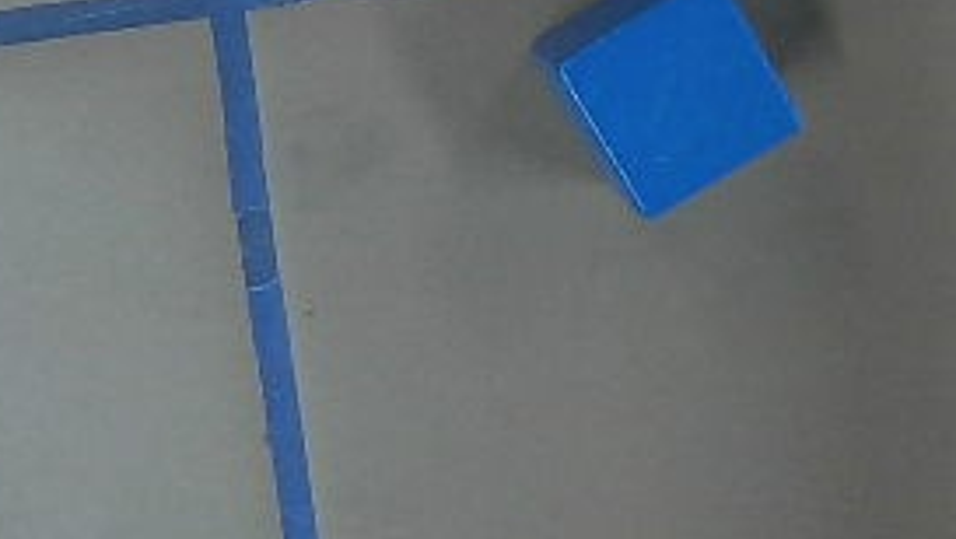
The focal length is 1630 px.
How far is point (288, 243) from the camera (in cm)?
46.8
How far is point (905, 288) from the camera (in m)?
0.483
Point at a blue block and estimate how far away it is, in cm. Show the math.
Location: (663, 68)
Endpoints: (588, 133), (754, 35)
Apparent size = √((754 − 588)² + (133 − 35)²) = 193 px
Actual size ≈ 5.0 cm
Distance from the camera = focal length × actual size / apparent size = 1630 × 5.0 / 193 = 42.2 cm
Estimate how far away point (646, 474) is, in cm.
48.3
